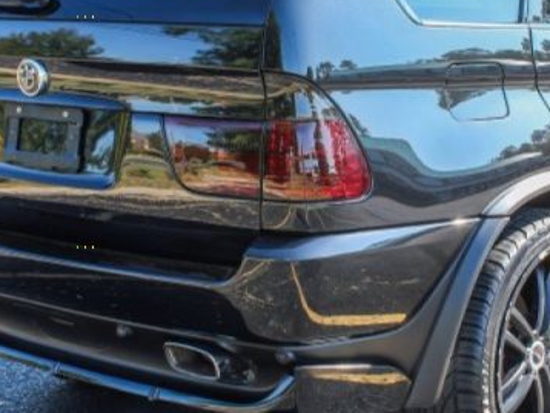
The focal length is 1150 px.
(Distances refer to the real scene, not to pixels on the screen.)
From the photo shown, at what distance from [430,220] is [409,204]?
86 mm

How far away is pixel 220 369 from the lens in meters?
2.79

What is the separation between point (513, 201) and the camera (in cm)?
303

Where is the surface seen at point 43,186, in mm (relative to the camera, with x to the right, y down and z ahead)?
(-605, -54, 3102)

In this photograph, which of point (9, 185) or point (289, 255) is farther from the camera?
point (9, 185)

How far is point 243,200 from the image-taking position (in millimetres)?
2733

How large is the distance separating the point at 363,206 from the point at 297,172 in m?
0.18

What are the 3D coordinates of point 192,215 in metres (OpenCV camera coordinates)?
(-0.20, 0.02, 2.83)

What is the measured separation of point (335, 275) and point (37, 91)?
964mm

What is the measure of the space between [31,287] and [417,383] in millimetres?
1043

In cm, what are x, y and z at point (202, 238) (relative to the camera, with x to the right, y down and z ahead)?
(-18, 8, 286)

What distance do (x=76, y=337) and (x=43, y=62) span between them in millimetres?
720

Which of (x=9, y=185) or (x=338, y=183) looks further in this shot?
(x=9, y=185)

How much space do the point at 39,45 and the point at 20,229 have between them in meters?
0.51

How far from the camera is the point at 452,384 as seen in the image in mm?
2988

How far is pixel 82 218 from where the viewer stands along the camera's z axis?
307 centimetres

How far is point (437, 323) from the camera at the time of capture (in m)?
2.90

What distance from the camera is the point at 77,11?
9.96 feet

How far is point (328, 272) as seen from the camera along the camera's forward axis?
2688mm

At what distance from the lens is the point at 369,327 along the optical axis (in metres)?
2.80
